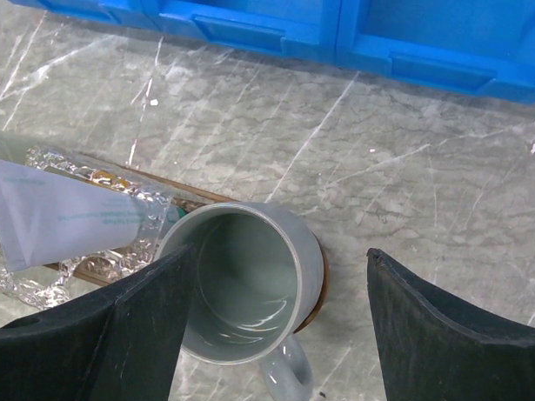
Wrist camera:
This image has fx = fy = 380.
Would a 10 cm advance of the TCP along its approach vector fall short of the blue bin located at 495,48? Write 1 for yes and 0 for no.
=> 1
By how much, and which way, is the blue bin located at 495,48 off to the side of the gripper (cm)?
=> Right: 17.2 cm.
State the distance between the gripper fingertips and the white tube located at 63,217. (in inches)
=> 4.2 in.
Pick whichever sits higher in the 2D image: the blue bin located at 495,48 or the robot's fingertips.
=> The blue bin located at 495,48.
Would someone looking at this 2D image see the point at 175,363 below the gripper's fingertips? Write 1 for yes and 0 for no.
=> 1.
